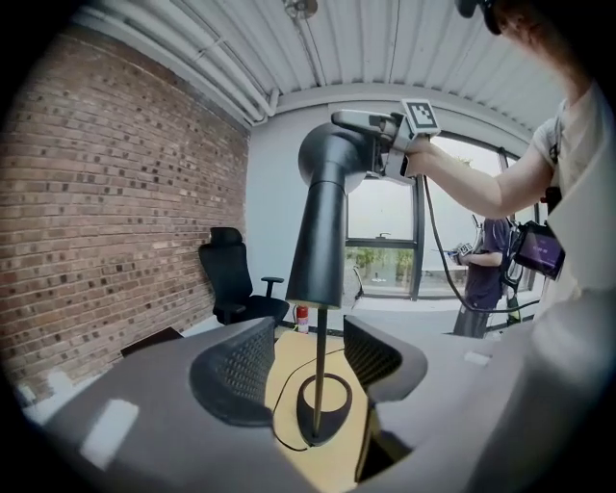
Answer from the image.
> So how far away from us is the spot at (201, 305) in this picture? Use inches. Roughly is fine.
The spot at (201, 305) sits about 44 inches away.
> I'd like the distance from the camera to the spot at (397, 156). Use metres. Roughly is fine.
The spot at (397, 156) sits about 0.21 metres away.
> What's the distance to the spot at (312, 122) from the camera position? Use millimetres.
The depth is 1413 millimetres.
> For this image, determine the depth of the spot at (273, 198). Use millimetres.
Estimated at 1613 millimetres.
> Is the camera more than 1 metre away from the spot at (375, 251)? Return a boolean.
true
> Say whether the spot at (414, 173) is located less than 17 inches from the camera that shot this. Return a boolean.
true
